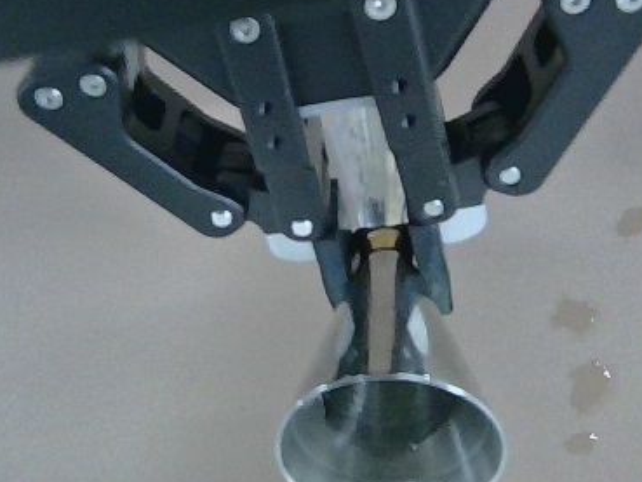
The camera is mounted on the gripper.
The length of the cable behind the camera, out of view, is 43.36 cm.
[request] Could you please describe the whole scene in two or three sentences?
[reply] A black robotic gripper with jointed arms reaches down from the top of the picture and holds a shiny, double-ended metal cup by its narrow middle. The cup's open end faces the camera, above a plain light brownish surface. A few small wet spots can be seen on the surface at the right.
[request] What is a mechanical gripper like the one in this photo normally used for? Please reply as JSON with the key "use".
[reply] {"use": "grasping and moving objects"}
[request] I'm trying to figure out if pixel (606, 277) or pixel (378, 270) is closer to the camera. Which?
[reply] Pixel (378, 270).
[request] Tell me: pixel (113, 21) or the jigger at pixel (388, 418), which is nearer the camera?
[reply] Pixel (113, 21).
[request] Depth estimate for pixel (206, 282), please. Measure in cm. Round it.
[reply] 40 centimetres.
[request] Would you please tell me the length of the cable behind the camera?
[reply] The cable behind the camera is 43.36 cm long.
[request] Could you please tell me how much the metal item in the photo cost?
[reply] Sorry, the photo can't show its price.
